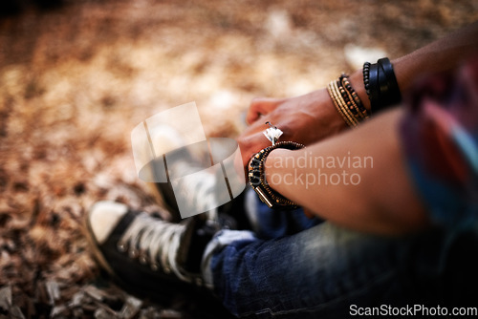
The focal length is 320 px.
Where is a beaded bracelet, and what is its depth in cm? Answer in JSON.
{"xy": [261, 177], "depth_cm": 36.7}
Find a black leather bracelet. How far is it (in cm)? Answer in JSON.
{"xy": [380, 85], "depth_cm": 40.9}
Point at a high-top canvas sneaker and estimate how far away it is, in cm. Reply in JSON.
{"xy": [148, 248], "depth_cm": 52.2}
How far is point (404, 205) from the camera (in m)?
0.238
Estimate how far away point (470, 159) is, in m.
0.214
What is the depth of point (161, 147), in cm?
63.0
